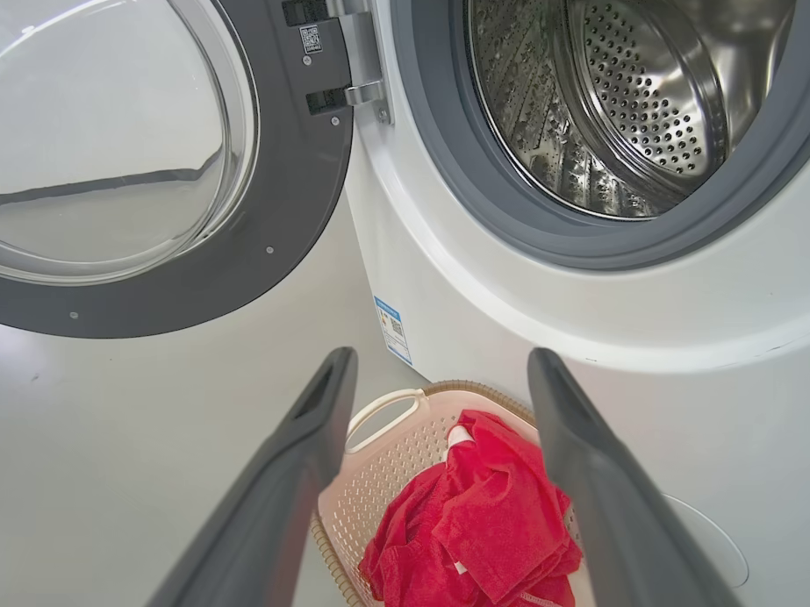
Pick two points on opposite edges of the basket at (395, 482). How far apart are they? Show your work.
Real span ≈ 24.4 cm
Edge pixels: (324, 557), (487, 386)
Span in the image = √((487 - 324)² + (557 - 386)²) = 236 px
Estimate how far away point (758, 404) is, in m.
0.276
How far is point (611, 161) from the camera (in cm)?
66.0
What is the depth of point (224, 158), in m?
0.417
